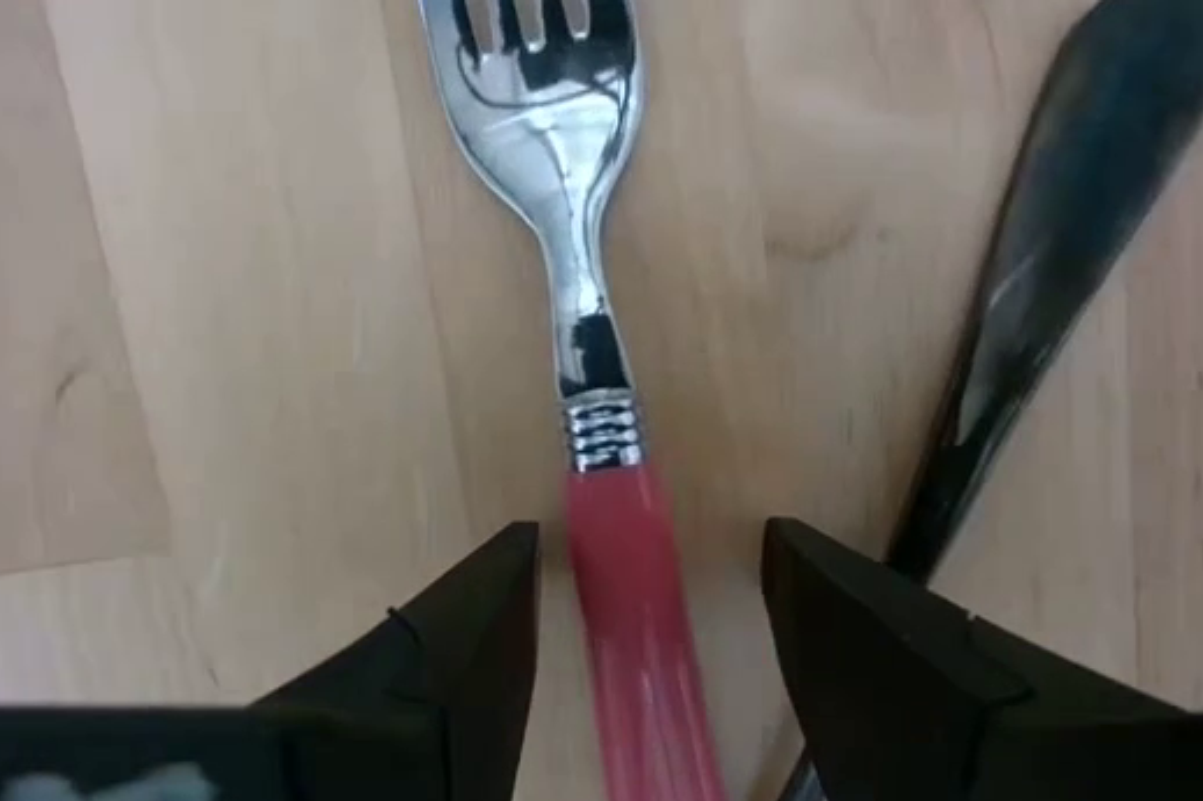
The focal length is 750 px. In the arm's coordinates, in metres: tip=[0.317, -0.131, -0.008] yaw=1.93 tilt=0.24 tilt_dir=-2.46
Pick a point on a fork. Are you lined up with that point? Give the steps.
Fork: at (588, 277)
Spot straight below the gripper: (652, 547)
Gap right in the picture ≈ -0.009 m
Gap up in the picture ≈ 0.039 m
Picture right, in the arm's axes = (cos(yaw), sin(yaw)) = (cos(1.93), sin(1.93)) = (-0.352, 0.936)
Picture up, in the arm's axes = (-sin(yaw), cos(yaw)) = (-0.936, -0.352)
Move = gap right × picture right + gap up × picture up = -0.009 × (-0.352, 0.936) + 0.039 × (-0.936, -0.352) = (-0.033, -0.022) m
New position = tip + move = (0.317, -0.131) + (-0.033, -0.022) = (0.284, -0.153) m
Distance to move = √((-0.033)² + (-0.022)²) = 0.040 m
Lined up (within 0.02 m)? 0.040 ≥ 0.02, so no
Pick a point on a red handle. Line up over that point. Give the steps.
Red handle: at (632, 651)
Spot straight below the gripper: (652, 547)
Gap right in the picture ≈ -0.002 m
Gap up in the picture ≈ -0.014 m
Picture right, in the arm's axes = (cos(yaw), sin(yaw)) = (cos(1.93), sin(1.93)) = (-0.352, 0.936)
Picture up, in the arm's axes = (-sin(yaw), cos(yaw)) = (-0.936, -0.352)
Move = gap right × picture right + gap up × picture up = -0.002 × (-0.352, 0.936) + (-0.014) × (-0.936, -0.352) = (0.014, 0.003) m
New position = tip + move = (0.317, -0.131) + (0.014, 0.003) = (0.331, -0.128) m
Distance to move = √(0.014² + 0.003²) = 0.014 m
Lined up already (within 0.02 m)? 0.014 < 0.02, so yes
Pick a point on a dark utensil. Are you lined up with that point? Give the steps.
Dark utensil: at (1062, 256)
Spot straight below the gripper: (652, 547)
Gap right in the picture ≈ 0.055 m
Gap up in the picture ≈ 0.041 m
Picture right, in the arm's axes = (cos(yaw), sin(yaw)) = (cos(1.93), sin(1.93)) = (-0.352, 0.936)
Picture up, in the arm's axes = (-sin(yaw), cos(yaw)) = (-0.936, -0.352)
Move = gap right × picture right + gap up × picture up = 0.055 × (-0.352, 0.936) + 0.041 × (-0.936, -0.352) = (-0.058, 0.037) m
New position = tip + move = (0.317, -0.131) + (-0.058, 0.037) = (0.259, -0.094) m
Distance to move = √((-0.058)² + 0.037²) = 0.069 m
Lined up (within 0.02 m)? 0.069 ≥ 0.02, so no
